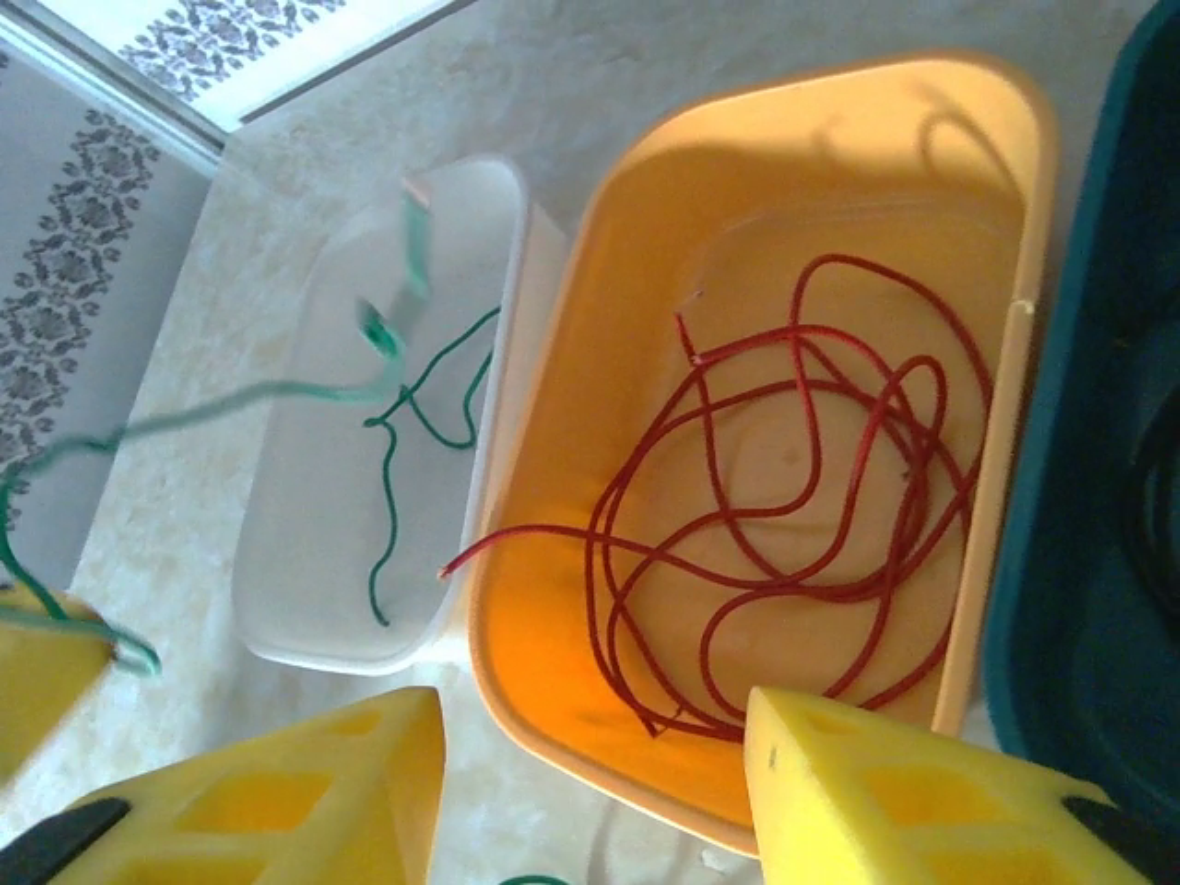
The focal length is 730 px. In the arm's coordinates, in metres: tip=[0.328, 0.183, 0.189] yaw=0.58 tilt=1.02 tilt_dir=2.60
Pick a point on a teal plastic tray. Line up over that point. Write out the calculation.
Teal plastic tray: at (1079, 649)
Where the gripper would land: (915, 752)
Error right in the image ≈ 0.049 m
Error up in the image ≈ 0.026 m
Image right, in the arm's axes = (cos(yaw), sin(yaw)) = (cos(0.58), sin(0.58)) = (0.836, 0.548)
Image up, in the arm's axes = (-sin(yaw), cos(yaw)) = (-0.548, 0.836)
Move = error right · image right + error up · image up = 0.049 · (0.836, 0.548) + 0.026 · (-0.548, 0.836) = (0.027, 0.049) m
Goal = tip + move = (0.328, 0.183) + (0.027, 0.049) = (0.355, 0.232) m
Length of the move = √(0.027² + 0.049²) = 0.056 m
Lined up before moving (within 0.02 m)? 0.056 ≥ 0.02, so no
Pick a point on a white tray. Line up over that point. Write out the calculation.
White tray: at (318, 524)
Where the gripper would land: (915, 752)
Error right in the image ≈ -0.276 m
Error up in the image ≈ 0.119 m
Image right, in the arm's axes = (cos(yaw), sin(yaw)) = (cos(0.58), sin(0.58)) = (0.836, 0.548)
Image up, in the arm's axes = (-sin(yaw), cos(yaw)) = (-0.548, 0.836)
Move = error right · image right + error up · image up = -0.276 · (0.836, 0.548) + 0.119 · (-0.548, 0.836) = (-0.296, -0.052) m
Goal = tip + move = (0.328, 0.183) + (-0.296, -0.052) = (0.032, 0.131) m
Length of the move = √((-0.296)² + (-0.052)²) = 0.301 m
Lined up before moving (within 0.02 m)? 0.301 ≥ 0.02, so no
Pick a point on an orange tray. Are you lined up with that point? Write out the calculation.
Orange tray: at (911, 165)
Where the gripper would land: (915, 752)
Error right in the image ≈ 0.040 m
Error up in the image ≈ 0.198 m
Image right, in the arm's axes = (cos(yaw), sin(yaw)) = (cos(0.58), sin(0.58)) = (0.836, 0.548)
Image up, in the arm's axes = (-sin(yaw), cos(yaw)) = (-0.548, 0.836)
Move = error right · image right + error up · image up = 0.040 · (0.836, 0.548) + 0.198 · (-0.548, 0.836) = (-0.075, 0.187) m
Goal = tip + move = (0.328, 0.183) + (-0.075, 0.187) = (0.253, 0.370) m
Length of the move = √((-0.075)² + 0.187²) = 0.201 m
Lined up (within 0.02 m)? 0.201 ≥ 0.02, so no
